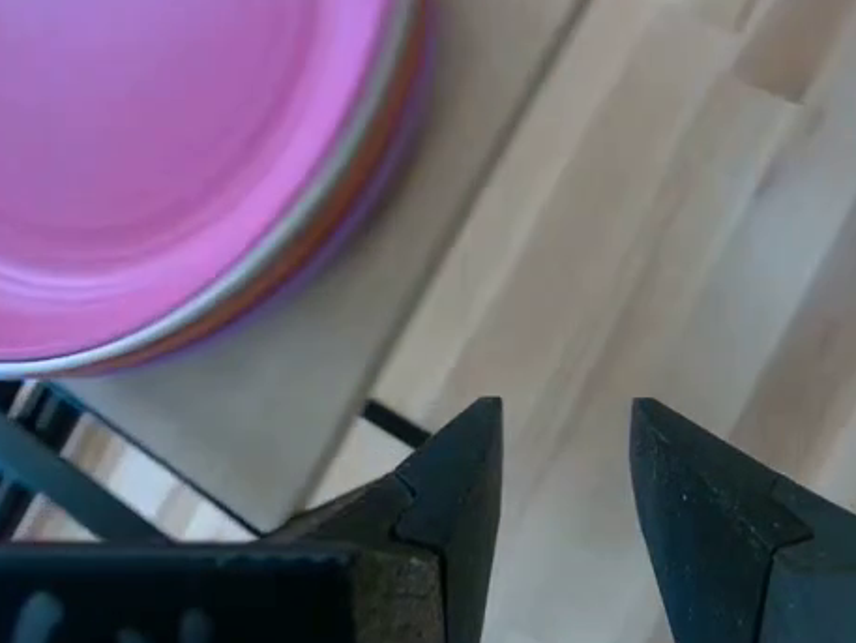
[request] If the hand keeps moving straight where it points, how far until the fingertips are level with the pink plate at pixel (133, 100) in centimetres?
[reply] 7.4cm
[request] how far is the pink plate off the gripper centerline, left or right in centimetres?
[reply] left by 11.3cm
[request] Gripper vs the pink plate in the camera picture: move up or move down to point straight at it?
[reply] up
